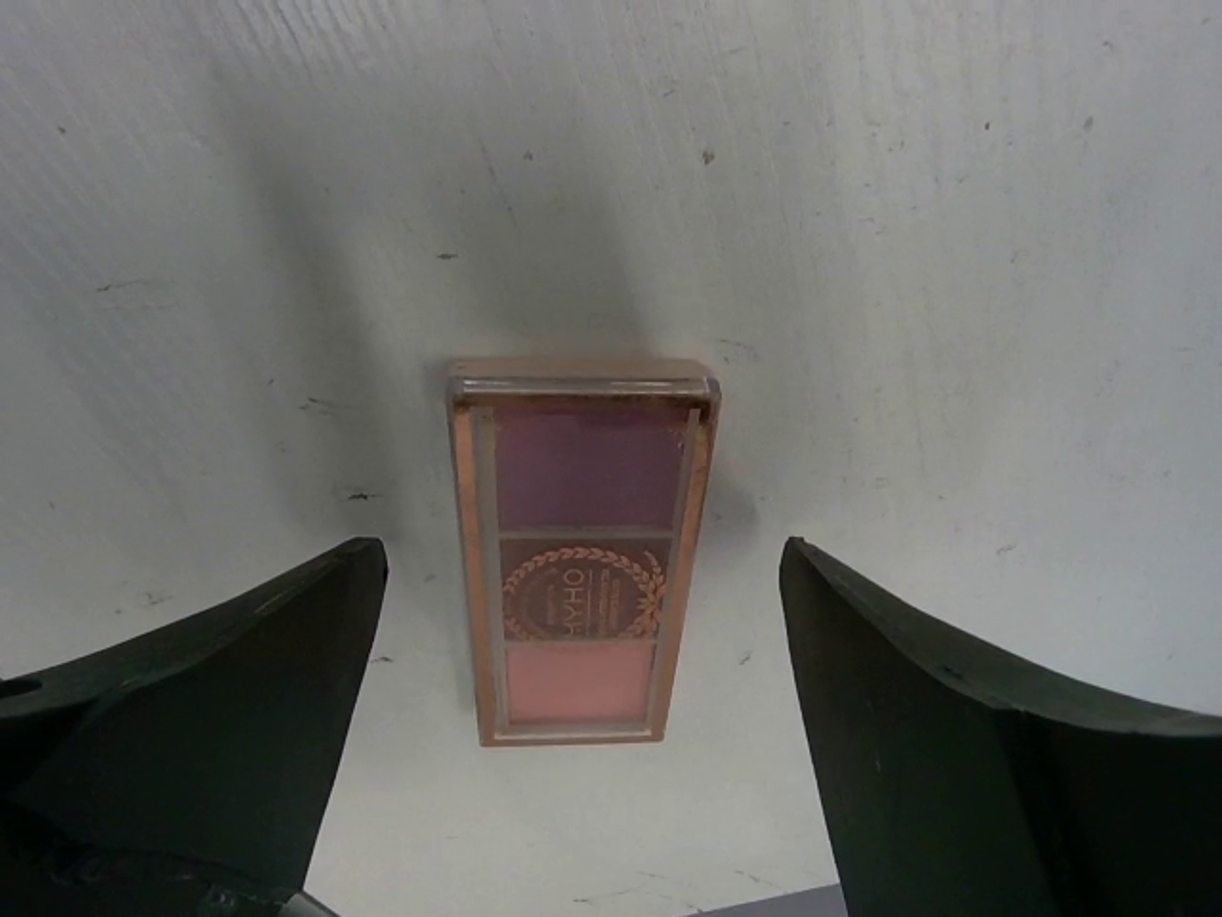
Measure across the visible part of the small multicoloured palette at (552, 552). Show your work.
True size ≈ 4.6 cm
Edge pixels: (464, 552), (694, 552)
Size in pixels = 694 - 464 = 230 px
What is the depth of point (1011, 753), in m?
0.064
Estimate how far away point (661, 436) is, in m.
0.133
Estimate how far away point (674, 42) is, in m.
0.101
